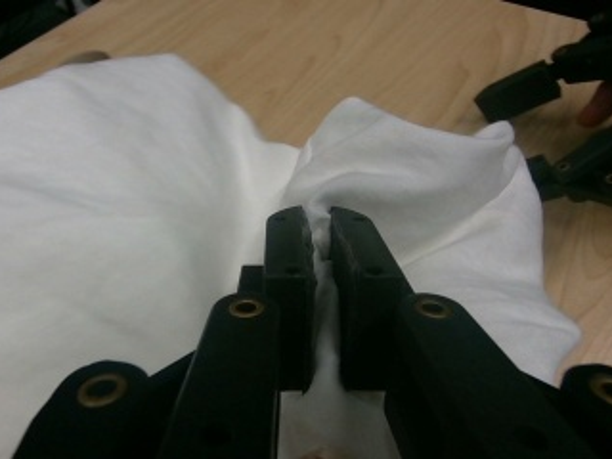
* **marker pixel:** Not in this picture
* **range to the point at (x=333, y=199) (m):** 0.133
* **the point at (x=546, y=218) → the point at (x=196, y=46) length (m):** 0.293
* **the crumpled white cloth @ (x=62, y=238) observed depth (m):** 0.215
